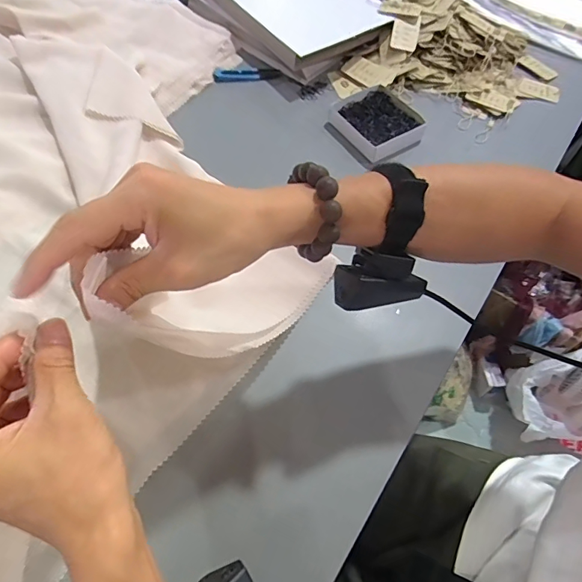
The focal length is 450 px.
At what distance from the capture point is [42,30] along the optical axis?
27.11 inches

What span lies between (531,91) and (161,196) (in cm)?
70.3

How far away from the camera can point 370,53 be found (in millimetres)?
733

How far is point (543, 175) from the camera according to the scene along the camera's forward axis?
33.6 centimetres

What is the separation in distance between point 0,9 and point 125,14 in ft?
0.582

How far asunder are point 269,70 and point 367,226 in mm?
532

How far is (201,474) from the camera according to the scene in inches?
16.30

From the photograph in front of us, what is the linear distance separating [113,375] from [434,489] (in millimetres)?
385

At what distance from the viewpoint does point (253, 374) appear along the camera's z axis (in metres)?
0.464

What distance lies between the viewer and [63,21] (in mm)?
705

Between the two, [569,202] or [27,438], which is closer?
[27,438]

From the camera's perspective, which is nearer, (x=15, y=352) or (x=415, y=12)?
(x=15, y=352)

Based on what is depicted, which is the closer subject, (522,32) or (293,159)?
(293,159)

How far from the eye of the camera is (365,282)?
32.1 cm

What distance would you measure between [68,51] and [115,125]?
154 mm

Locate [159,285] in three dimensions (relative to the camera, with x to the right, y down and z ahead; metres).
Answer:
(-0.081, -0.003, 0.277)

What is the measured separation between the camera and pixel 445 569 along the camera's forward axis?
424 millimetres

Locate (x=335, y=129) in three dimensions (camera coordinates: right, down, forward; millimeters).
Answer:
(65, -231, 655)

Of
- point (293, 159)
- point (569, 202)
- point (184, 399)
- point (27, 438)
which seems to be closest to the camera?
point (27, 438)

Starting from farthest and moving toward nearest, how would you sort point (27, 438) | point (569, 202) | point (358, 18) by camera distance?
point (358, 18) > point (569, 202) > point (27, 438)

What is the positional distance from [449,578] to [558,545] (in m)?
0.135

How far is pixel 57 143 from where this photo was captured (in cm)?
58.5

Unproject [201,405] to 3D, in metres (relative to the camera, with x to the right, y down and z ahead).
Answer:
(-0.090, 0.116, 0.447)
